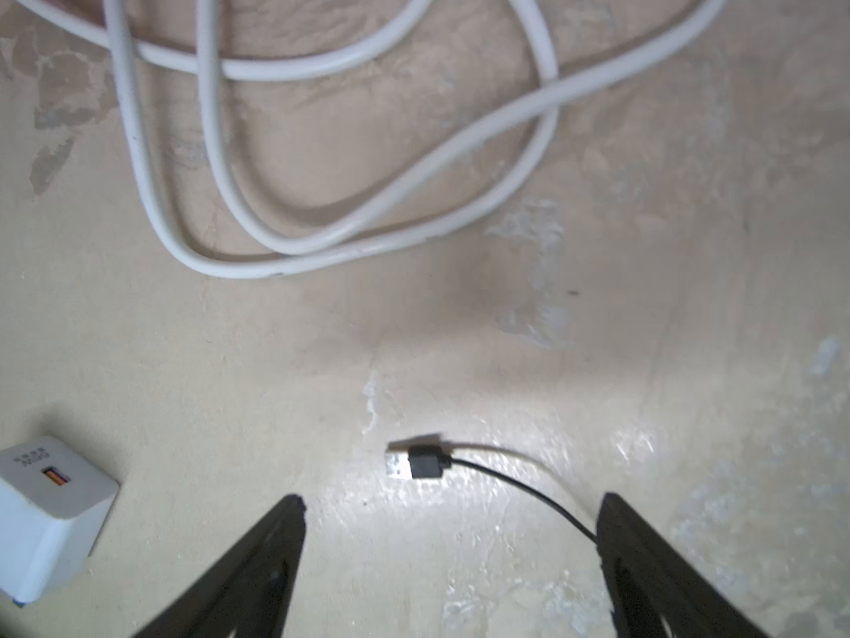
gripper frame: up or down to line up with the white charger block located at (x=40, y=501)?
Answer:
down
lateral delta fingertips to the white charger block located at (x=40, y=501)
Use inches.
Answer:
left: 7.6
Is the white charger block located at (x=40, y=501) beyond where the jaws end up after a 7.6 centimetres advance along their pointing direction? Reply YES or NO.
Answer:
NO
